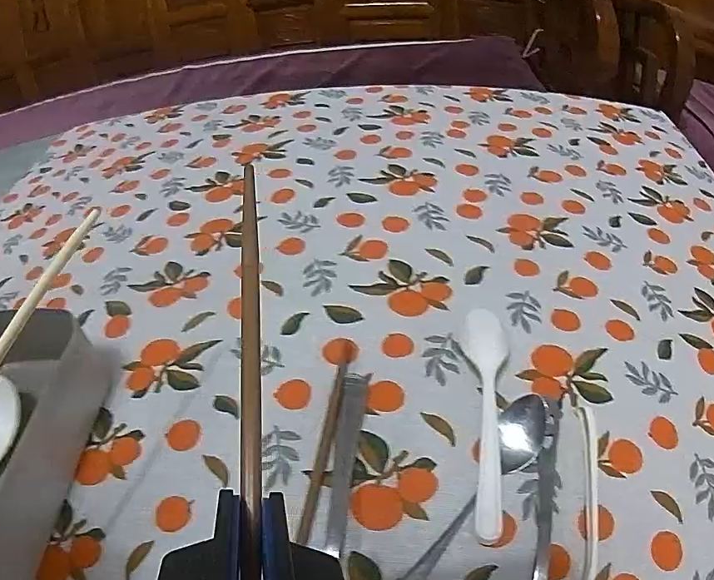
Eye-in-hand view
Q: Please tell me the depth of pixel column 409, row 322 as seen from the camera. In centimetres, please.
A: 32.3 centimetres
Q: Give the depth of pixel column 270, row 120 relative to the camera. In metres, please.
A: 0.571 metres
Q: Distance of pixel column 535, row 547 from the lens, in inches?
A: 8.4 inches
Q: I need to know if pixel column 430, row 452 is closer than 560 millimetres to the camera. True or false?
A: true
